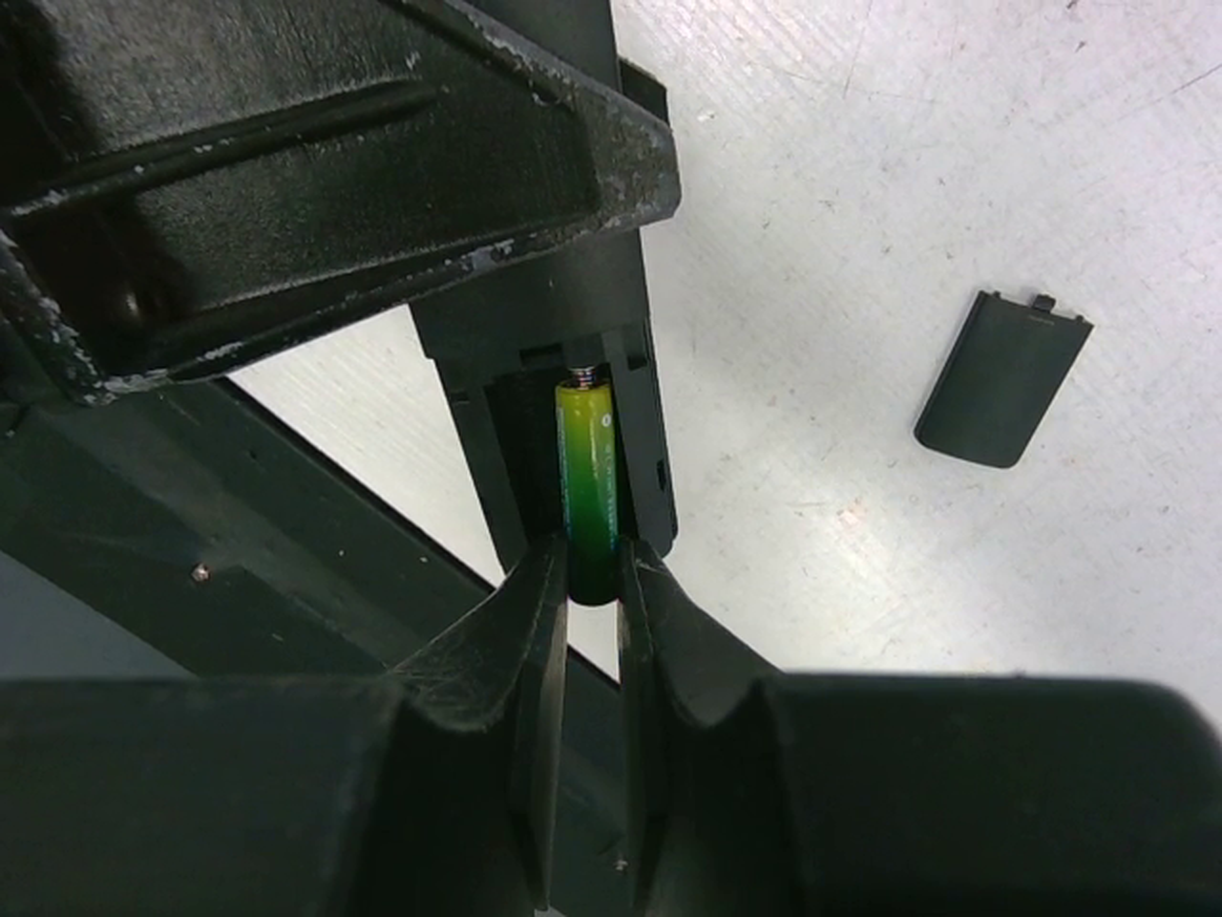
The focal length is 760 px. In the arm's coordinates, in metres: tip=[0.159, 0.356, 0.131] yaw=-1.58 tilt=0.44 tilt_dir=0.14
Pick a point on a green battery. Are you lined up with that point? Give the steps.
Green battery: pixel (583, 400)
Where the gripper would land: (592, 550)
Offset right in the image ≈ 0.000 m
Offset up in the image ≈ 0.034 m
Image right, in the arm's axes = (cos(yaw), sin(yaw)) = (cos(-1.58), sin(-1.58)) = (-0.009, -1.000)
Image up, in the arm's axes = (-sin(yaw), cos(yaw)) = (1.000, -0.009)
Move = offset right × image right + offset up × image up = 0.000 × (-0.009, -1.000) + 0.034 × (1.000, -0.009) = (0.034, 0.000) m
Goal = tip + move = (0.159, 0.356) + (0.034, 0.000) = (0.193, 0.356) m
Distance to move = √(0.034² + 0.000²) = 0.034 m
Lined up (within 0.02 m)? 0.034 ≥ 0.02, so no
